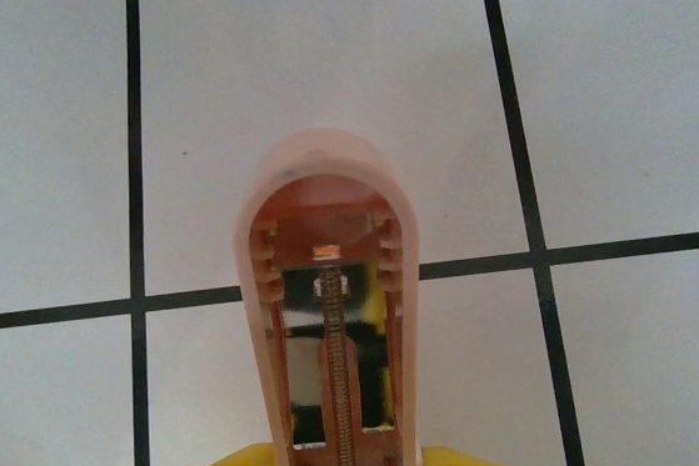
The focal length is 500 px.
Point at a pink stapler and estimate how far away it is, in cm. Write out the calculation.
Position in the image: (331, 302)
Endpoints: (257, 362), (416, 356)
Span in the image = √((416 - 257)² + (362 - 356)²) = 159 px
Physical span ≈ 2.3 cm
Depth = focal length · physical span / span in the image = 500 · 2.3 / 159 = 7.2 cm
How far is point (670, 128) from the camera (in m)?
0.121
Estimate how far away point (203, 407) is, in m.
0.119
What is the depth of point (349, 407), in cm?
8.1
